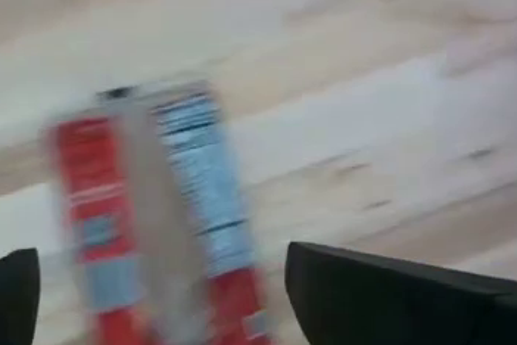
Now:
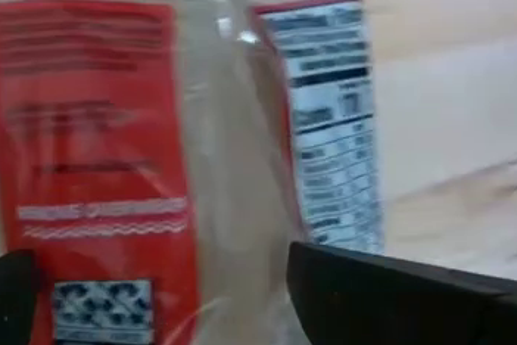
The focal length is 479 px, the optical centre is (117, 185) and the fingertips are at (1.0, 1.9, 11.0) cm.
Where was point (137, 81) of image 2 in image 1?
[97, 145]
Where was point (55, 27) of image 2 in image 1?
[66, 133]
